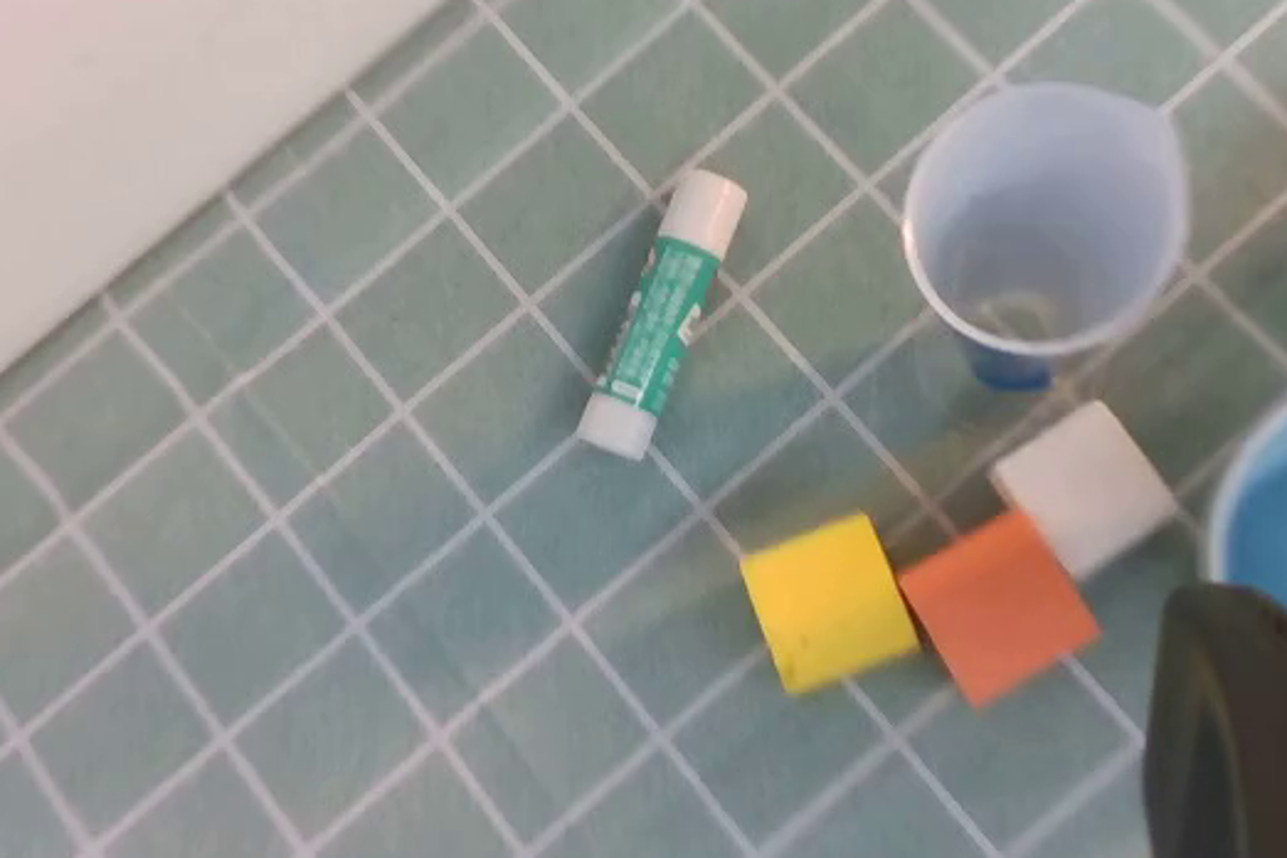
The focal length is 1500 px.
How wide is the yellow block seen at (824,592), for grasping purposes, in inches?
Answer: 1.4
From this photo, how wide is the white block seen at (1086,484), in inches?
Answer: 1.3
